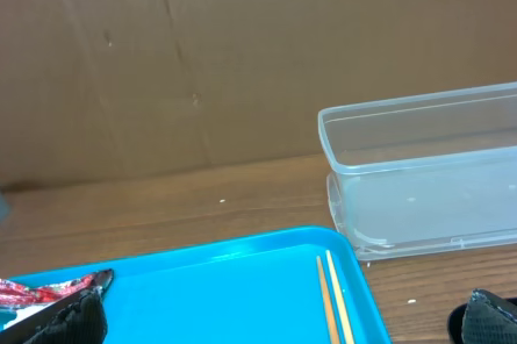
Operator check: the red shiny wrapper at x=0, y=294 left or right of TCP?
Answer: left
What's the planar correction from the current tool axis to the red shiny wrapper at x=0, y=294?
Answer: 278 mm left and 192 mm down
